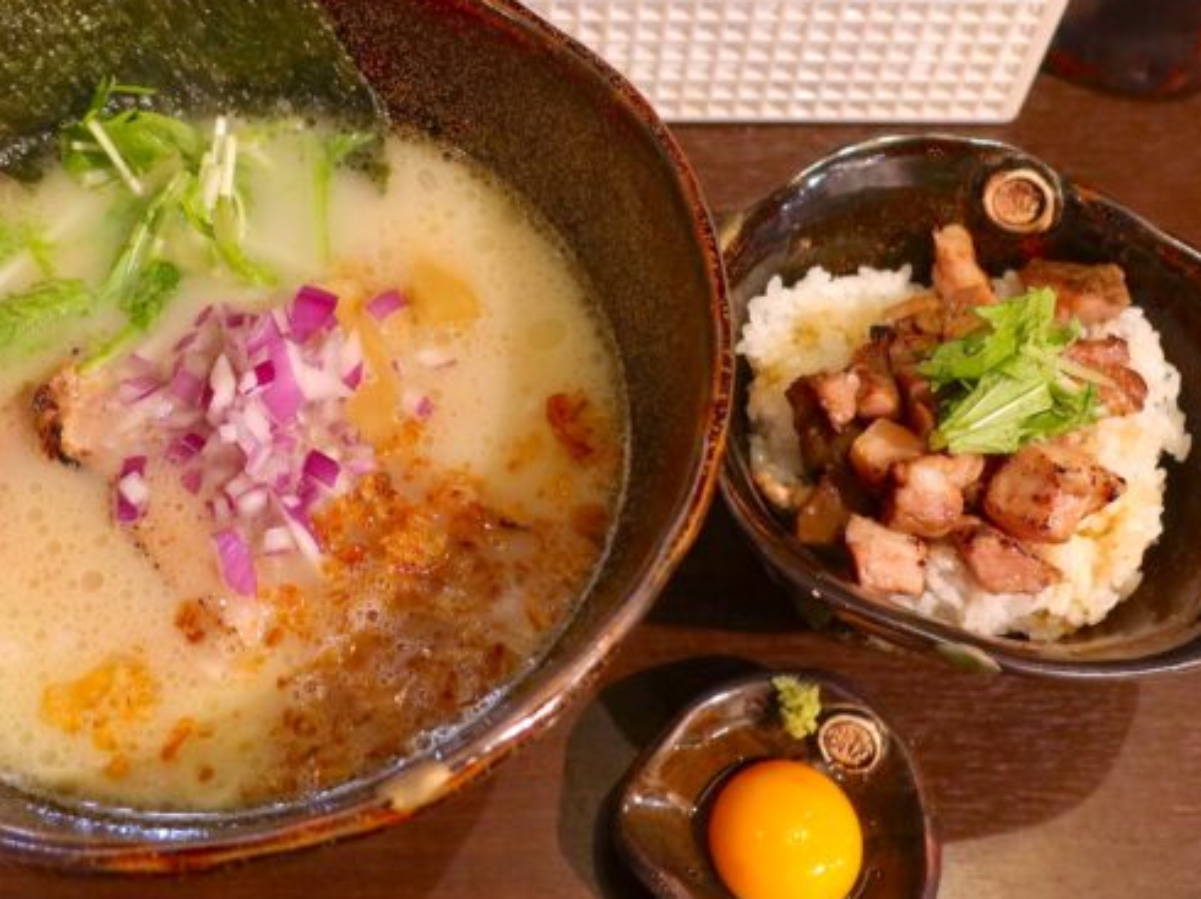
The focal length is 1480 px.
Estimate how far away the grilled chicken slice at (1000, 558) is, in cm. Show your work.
Endpoints: (959, 538), (1050, 585)
Real size ≈ 2.6 cm
Apparent size = √((1050 − 959)² + (585 − 538)²) = 102 px
Depth = focal length × real size / apparent size = 1480 × 2.6 / 102 = 37.7 cm
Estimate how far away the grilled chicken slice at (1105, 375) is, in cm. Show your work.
Endpoints: (1088, 339), (1138, 411)
Real size ≈ 2.3 cm
Apparent size = √((1138 − 1088)² + (411 − 339)²) = 88 px
Depth = focal length × real size / apparent size = 1480 × 2.3 / 88 = 38.7 cm
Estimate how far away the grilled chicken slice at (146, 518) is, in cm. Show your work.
Endpoints: (52, 372), (251, 640)
Real size ≈ 8.4 cm
Apparent size = √((251 − 52)² + (640 − 372)²) = 334 px
Depth = focal length × real size / apparent size = 1480 × 8.4 / 334 = 37.2 cm
